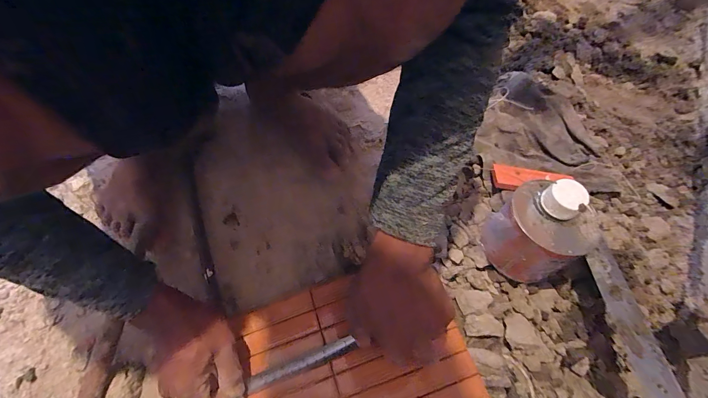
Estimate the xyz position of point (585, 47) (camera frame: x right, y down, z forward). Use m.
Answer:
(0.473, -0.309, 0.674)

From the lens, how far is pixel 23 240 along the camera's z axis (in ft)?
0.884

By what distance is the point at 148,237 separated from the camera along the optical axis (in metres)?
0.447

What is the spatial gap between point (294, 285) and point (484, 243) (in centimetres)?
26.3

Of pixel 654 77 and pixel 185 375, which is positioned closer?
pixel 185 375

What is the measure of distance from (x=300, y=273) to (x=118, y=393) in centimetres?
23.7

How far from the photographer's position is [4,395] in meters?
0.380

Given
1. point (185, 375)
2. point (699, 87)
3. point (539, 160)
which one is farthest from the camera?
point (699, 87)

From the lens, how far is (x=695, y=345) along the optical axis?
38.5 cm

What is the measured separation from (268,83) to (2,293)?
1.528ft

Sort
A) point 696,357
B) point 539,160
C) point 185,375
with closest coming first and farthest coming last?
point 185,375 → point 696,357 → point 539,160

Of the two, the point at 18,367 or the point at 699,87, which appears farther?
the point at 699,87

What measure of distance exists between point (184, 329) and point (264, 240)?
0.172 meters

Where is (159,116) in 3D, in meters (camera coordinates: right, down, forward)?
(-0.303, -0.128, 0.513)

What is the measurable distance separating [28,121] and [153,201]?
1.095 feet

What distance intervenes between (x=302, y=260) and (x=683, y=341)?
48.2cm

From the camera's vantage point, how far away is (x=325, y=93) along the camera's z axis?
1.924ft

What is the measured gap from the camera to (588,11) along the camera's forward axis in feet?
2.587

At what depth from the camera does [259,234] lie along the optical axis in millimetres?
482

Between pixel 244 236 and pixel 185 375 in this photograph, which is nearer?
pixel 185 375

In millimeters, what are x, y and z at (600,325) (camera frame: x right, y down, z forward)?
(312, 160, 418)

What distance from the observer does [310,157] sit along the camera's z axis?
20.76 inches

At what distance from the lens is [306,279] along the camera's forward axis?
453mm
